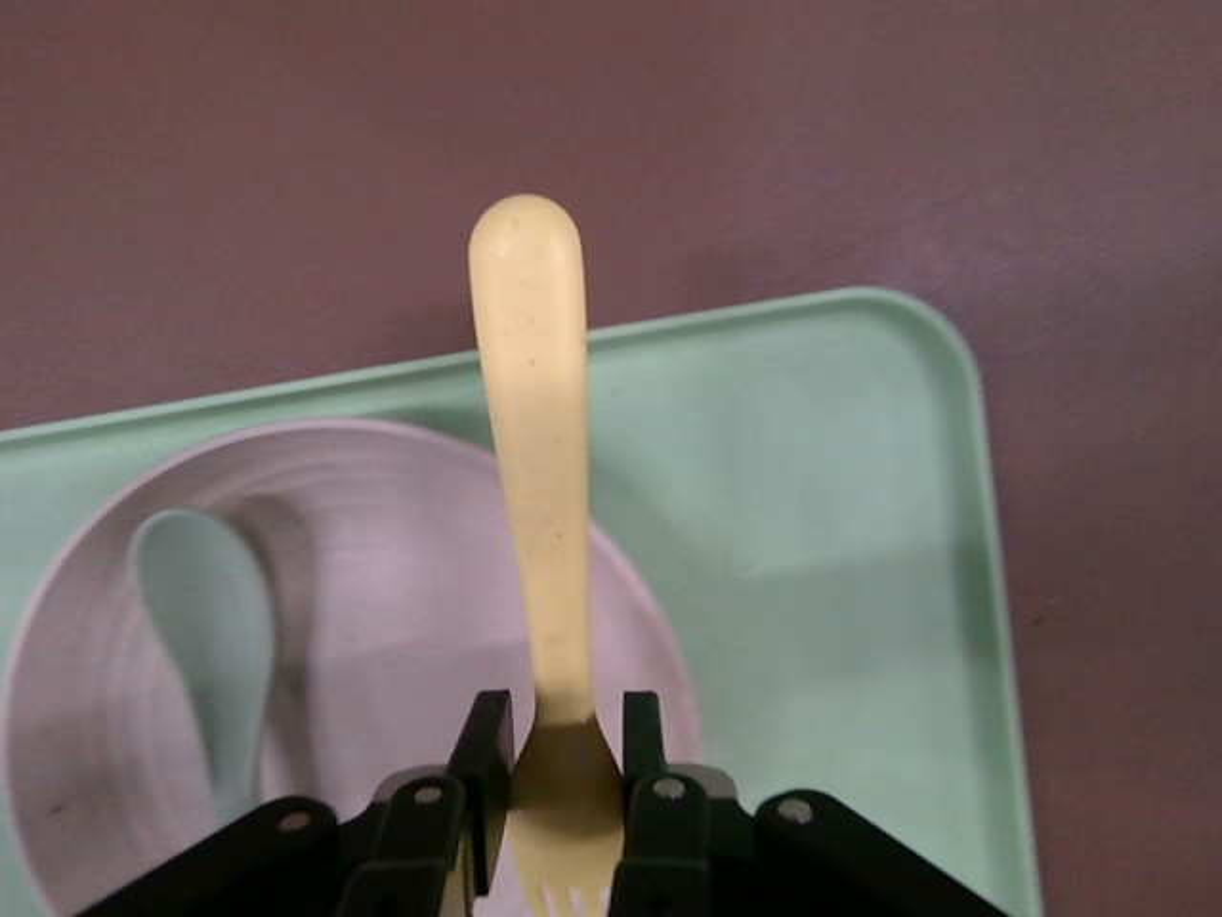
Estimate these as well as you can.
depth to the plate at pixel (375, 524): 22.3 cm
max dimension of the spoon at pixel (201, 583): 7.5 cm
